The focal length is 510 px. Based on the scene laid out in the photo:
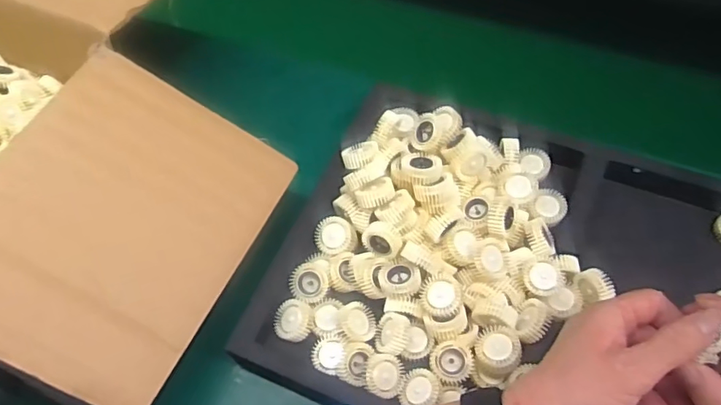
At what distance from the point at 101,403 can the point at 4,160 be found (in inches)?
6.90

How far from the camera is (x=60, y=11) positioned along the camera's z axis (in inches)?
23.04

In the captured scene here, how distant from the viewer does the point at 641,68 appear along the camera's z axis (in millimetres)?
631

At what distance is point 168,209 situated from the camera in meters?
0.378

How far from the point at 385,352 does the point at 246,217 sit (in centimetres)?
14.5

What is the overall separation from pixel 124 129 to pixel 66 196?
6.2 cm

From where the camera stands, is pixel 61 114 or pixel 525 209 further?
pixel 525 209

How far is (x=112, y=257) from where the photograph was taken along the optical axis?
0.356m

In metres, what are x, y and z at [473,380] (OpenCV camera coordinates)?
(0.082, 0.130, 0.359)

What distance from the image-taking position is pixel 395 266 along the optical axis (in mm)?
383

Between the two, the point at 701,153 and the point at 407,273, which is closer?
the point at 407,273

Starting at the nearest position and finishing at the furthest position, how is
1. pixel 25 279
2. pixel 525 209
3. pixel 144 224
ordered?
pixel 25 279 → pixel 144 224 → pixel 525 209

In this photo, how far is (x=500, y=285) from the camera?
379 millimetres

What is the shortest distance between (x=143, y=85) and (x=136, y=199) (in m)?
0.087

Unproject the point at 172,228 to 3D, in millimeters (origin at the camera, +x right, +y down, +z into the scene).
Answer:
(-136, 21, 374)

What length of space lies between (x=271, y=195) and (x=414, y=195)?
0.112m

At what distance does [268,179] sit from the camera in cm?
40.4

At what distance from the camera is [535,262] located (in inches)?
14.99

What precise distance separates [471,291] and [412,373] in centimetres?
7.5

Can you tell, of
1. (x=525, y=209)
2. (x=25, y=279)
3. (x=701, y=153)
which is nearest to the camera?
(x=25, y=279)

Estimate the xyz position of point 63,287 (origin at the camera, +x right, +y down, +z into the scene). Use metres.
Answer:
(-0.196, 0.058, 0.339)

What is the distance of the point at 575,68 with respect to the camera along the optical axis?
2.200ft
